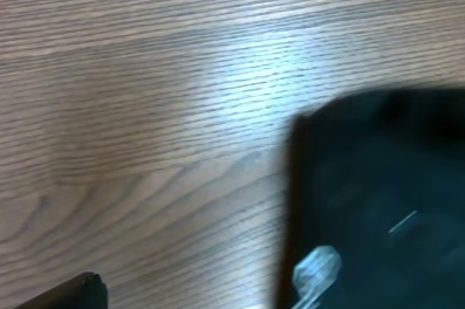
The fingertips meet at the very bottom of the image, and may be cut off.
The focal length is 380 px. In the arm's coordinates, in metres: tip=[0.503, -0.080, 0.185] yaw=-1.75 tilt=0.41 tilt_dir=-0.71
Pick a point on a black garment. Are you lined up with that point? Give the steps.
Black garment: at (449, 155)
Where the gripper would land: (232, 179)
Error right in the image ≈ 0.173 m
Error up in the image ≈ 0.018 m
Image right, in the arm's axes = (cos(yaw), sin(yaw)) = (cos(-1.75), sin(-1.75)) = (-0.178, -0.984)
Image up, in the arm's axes = (-sin(yaw), cos(yaw)) = (0.984, -0.178)
Move = error right * image right + error up * image up = 0.173 * (-0.178, -0.984) + 0.018 * (0.984, -0.178) = (-0.013, -0.173) m
New position = tip + move = (0.503, -0.080) + (-0.013, -0.173) = (0.490, -0.253) m
Length of the move = sqrt((-0.013)^2 + (-0.173)^2) = 0.173 m
Lined up (within 0.02 m)? 0.173 >= 0.02, so no
